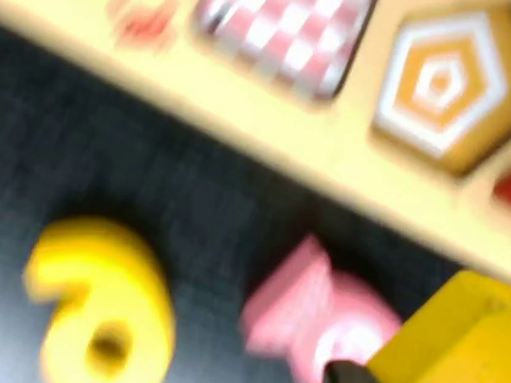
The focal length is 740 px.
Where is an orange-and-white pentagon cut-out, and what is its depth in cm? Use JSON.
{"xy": [460, 87], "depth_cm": 15.4}
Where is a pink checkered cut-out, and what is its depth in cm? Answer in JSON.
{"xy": [289, 4], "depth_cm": 14.8}
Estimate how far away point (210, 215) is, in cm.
16.3
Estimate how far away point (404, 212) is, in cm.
16.4
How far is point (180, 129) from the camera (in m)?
0.16
